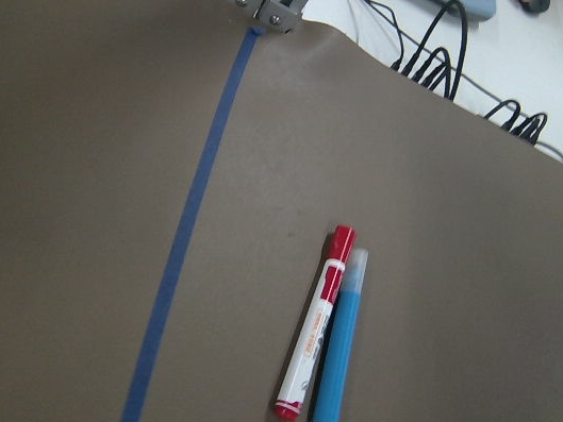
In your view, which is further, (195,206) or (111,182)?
(195,206)

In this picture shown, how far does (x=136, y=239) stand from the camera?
0.309m

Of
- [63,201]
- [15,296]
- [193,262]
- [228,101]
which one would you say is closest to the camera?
[15,296]

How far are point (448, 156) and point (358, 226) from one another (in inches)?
5.63

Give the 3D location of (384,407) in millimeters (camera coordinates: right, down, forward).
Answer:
(71, 135, 345)

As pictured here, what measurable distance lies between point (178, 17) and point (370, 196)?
0.213 m

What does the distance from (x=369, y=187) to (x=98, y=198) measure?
21.7 centimetres

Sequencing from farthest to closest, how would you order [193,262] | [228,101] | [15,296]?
[228,101]
[193,262]
[15,296]

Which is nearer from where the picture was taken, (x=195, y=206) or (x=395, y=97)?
(x=195, y=206)

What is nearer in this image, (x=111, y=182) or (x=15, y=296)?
(x=15, y=296)

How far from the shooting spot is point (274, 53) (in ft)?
1.377

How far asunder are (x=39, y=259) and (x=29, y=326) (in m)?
0.038

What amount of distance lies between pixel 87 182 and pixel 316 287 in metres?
0.171

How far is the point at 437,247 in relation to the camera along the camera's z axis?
0.424m

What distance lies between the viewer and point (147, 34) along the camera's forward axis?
37.0 cm

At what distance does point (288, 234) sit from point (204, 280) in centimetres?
7.4

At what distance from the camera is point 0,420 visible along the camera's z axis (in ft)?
0.807

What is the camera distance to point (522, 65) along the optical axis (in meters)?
0.803

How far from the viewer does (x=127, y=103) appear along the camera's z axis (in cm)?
34.1

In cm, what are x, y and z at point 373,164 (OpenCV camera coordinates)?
(7.9, -4.0, 42.6)

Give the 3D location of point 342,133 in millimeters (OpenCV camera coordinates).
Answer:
(52, -67, 422)

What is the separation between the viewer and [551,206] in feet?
1.698

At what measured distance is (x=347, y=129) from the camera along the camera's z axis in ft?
1.403
